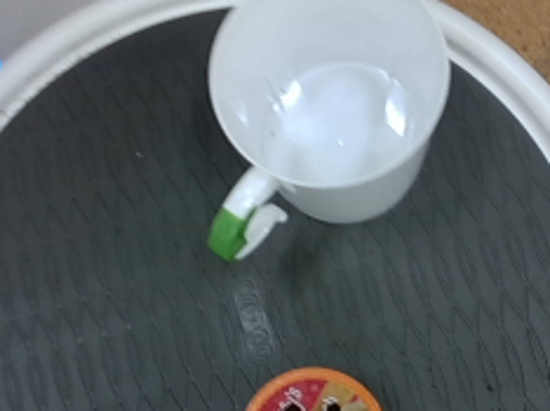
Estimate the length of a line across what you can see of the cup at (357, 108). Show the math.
Actual span ≈ 7.0 cm
Endpoints: (212, 108), (443, 108)
Span in the image = 443 - 212 = 231 px
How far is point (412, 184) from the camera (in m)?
0.296
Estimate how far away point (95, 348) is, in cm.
29.1
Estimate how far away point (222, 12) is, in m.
0.309
